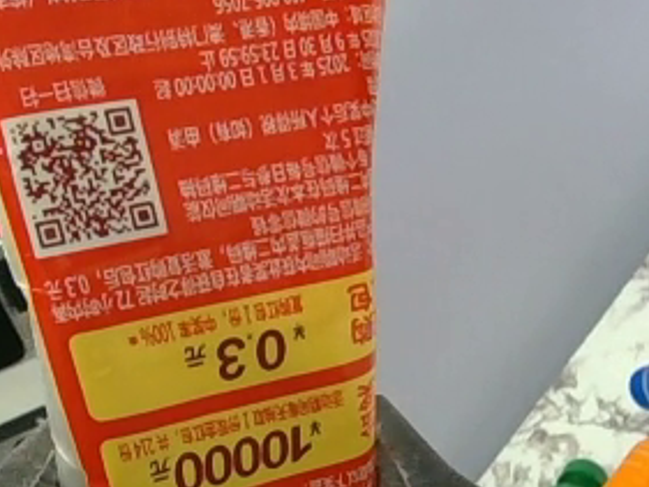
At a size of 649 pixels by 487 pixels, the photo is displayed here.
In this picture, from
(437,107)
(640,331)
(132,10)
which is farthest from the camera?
(437,107)

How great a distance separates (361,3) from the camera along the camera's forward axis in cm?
10.1

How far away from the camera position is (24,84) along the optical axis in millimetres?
90

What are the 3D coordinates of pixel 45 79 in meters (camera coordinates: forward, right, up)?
(0.090, -0.028, 0.016)

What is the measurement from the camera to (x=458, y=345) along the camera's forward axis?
81.0 centimetres

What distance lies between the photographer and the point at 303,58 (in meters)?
0.099

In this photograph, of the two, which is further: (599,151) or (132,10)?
(599,151)

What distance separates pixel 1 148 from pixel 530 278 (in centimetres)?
75.6

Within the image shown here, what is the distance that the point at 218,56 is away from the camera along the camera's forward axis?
0.313 ft

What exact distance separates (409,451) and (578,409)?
63.4 cm

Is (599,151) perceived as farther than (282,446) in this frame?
Yes

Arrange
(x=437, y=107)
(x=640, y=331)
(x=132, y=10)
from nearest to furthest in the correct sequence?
(x=132, y=10) < (x=640, y=331) < (x=437, y=107)

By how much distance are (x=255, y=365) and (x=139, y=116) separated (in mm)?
31

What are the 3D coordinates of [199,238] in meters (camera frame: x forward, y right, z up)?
(0.098, -0.014, 0.000)

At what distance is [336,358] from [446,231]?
70.4 cm

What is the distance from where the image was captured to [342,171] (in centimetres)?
10.3

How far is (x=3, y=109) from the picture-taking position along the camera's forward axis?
90 mm

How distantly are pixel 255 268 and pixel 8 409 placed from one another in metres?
0.217

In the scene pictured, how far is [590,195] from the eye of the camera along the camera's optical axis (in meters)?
0.817

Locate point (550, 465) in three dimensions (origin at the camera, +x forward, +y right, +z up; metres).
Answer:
(0.688, 0.172, -0.169)

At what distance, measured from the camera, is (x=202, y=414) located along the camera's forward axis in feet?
0.336

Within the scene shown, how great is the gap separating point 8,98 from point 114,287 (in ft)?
0.073

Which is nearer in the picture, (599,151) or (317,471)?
(317,471)
